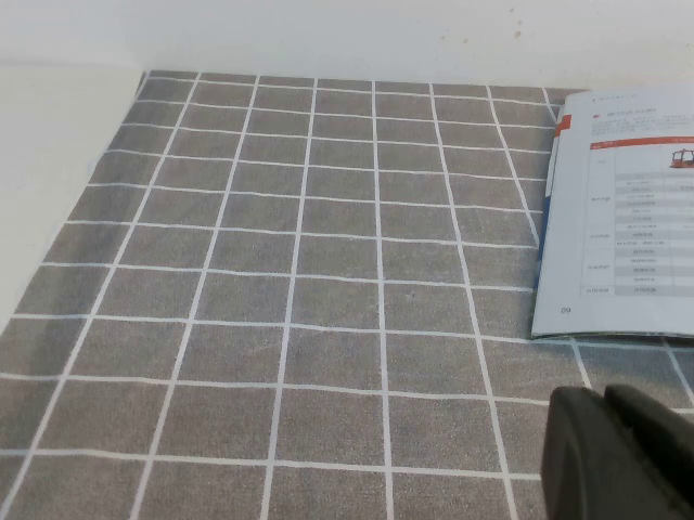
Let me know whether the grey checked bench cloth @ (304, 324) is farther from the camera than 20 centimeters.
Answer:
Yes.
